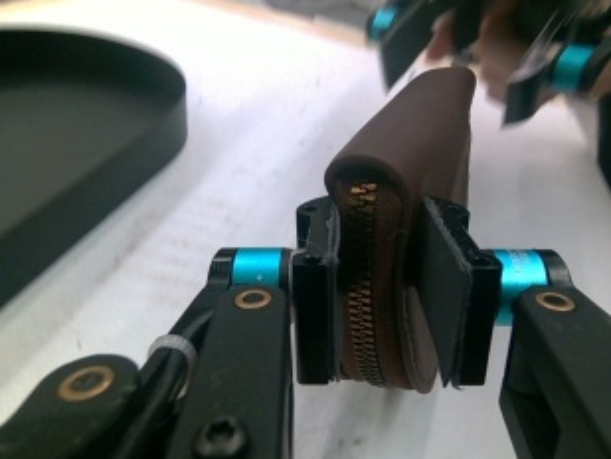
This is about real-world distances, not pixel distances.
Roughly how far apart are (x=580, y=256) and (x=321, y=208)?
0.694ft

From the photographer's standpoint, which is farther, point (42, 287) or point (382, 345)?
point (42, 287)

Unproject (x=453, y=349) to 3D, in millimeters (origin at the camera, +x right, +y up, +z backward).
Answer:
(27, -22, -77)

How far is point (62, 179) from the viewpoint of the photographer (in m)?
0.228

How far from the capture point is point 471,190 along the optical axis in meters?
0.275

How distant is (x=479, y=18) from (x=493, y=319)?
0.636 feet

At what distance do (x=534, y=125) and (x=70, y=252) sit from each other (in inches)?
14.71

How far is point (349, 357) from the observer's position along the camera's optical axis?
0.348ft

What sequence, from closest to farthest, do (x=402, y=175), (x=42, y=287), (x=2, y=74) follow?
(x=402, y=175)
(x=42, y=287)
(x=2, y=74)

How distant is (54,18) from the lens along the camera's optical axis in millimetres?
391

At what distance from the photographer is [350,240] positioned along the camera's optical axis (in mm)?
98

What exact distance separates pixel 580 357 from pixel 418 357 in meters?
0.054

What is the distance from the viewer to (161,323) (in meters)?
0.172

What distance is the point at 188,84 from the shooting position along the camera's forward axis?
332 millimetres

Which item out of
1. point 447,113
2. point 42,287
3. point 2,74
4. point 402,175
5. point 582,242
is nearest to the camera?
point 402,175

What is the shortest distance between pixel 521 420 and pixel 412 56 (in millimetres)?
161

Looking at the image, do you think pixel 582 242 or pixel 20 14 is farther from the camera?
pixel 20 14

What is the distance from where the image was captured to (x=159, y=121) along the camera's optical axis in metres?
0.227

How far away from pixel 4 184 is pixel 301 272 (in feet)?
0.668

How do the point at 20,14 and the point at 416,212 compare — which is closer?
the point at 416,212

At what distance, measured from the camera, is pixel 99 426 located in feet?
0.170

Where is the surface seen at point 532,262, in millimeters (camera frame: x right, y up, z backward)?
(45, -6, -82)

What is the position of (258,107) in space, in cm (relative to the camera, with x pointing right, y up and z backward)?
(-3.4, 8.9, -31.9)
